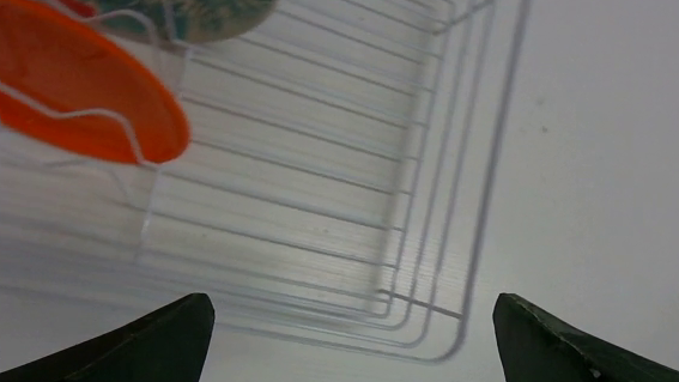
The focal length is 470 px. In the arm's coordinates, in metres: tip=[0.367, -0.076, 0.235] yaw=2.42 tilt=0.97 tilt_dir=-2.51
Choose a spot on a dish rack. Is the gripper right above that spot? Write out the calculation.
Dish rack: pixel (321, 206)
Where the gripper would land: (275, 286)
Offset right in the image ≈ 0.037 m
Offset up in the image ≈ 0.064 m
Image right, in the arm's axes = (cos(yaw), sin(yaw)) = (cos(2.42), sin(2.42)) = (-0.751, 0.661)
Image up, in the arm's axes = (-sin(yaw), cos(yaw)) = (-0.661, -0.751)
Move = offset right × image right + offset up × image up = 0.037 × (-0.751, 0.661) + 0.064 × (-0.661, -0.751) = (-0.070, -0.024) m
Target = tip + move = (0.367, -0.076) + (-0.070, -0.024) = (0.297, -0.100) m
Length of the move = √((-0.070)² + (-0.024)²) = 0.074 m
Lined up (within 0.02 m)? 0.074 ≥ 0.02, so no
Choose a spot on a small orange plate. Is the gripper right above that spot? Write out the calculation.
Small orange plate: pixel (103, 83)
Where the gripper would land: (275, 286)
Offset right in the image ≈ -0.105 m
Offset up in the image ≈ 0.114 m
Image right, in the arm's axes = (cos(yaw), sin(yaw)) = (cos(2.42), sin(2.42)) = (-0.751, 0.661)
Image up, in the arm's axes = (-sin(yaw), cos(yaw)) = (-0.661, -0.751)
Move = offset right × image right + offset up × image up = -0.105 × (-0.751, 0.661) + 0.114 × (-0.661, -0.751) = (0.004, -0.155) m
Target = tip + move = (0.367, -0.076) + (0.004, -0.155) = (0.371, -0.231) m
Length of the move = √(0.004² + (-0.155)²) = 0.155 m
Lined up (within 0.02 m)? 0.155 ≥ 0.02, so no
